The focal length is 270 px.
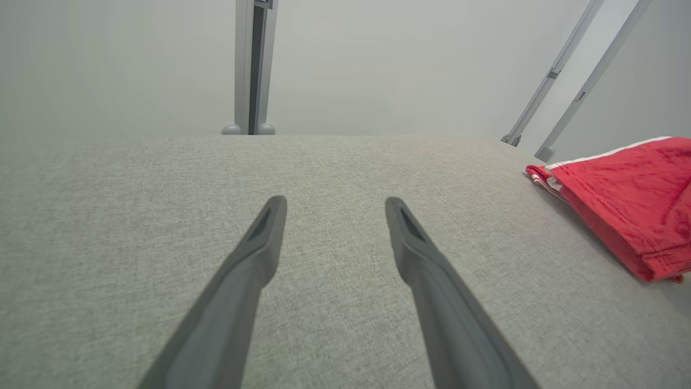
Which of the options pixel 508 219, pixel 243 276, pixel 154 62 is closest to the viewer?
pixel 243 276

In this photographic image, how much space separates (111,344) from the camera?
0.104 m

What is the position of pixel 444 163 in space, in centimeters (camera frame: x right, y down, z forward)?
(12.4, -2.3, 34.4)

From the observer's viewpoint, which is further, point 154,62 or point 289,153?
point 154,62

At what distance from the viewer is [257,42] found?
1.651 feet

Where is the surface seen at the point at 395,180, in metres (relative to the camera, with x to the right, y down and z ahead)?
(0.049, -0.002, 0.272)

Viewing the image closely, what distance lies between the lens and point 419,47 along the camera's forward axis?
0.669 meters

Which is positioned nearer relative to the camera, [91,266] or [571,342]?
[91,266]

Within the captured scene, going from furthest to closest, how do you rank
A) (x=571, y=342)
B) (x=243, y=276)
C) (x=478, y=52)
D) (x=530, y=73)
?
(x=530, y=73), (x=478, y=52), (x=571, y=342), (x=243, y=276)

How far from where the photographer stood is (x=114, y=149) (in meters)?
0.225

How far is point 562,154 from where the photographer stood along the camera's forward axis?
3.653ft

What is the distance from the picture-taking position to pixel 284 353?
119 millimetres

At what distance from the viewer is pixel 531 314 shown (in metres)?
0.169

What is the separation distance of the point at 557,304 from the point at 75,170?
0.364m

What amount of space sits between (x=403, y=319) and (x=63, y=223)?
20.5 cm

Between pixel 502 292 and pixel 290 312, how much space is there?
14.2cm

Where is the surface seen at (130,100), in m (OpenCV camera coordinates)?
(-0.378, -0.139, 0.448)

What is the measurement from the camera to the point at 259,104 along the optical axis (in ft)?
1.874

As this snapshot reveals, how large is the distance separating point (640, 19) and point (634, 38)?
0.199ft

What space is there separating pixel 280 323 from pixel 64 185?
0.182 metres

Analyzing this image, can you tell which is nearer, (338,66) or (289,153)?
(289,153)

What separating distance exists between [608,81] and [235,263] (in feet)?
4.566

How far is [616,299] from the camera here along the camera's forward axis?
202 mm
